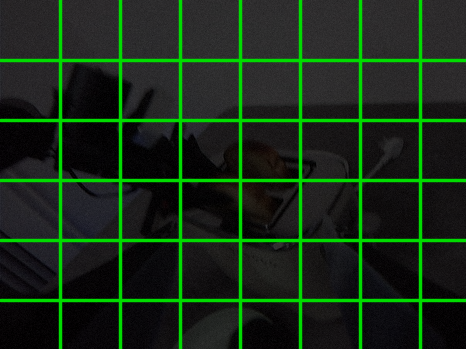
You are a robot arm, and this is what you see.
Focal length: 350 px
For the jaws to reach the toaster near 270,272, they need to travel 0.8 inches to the right, 8.1 inches down and 9.5 inches forward.
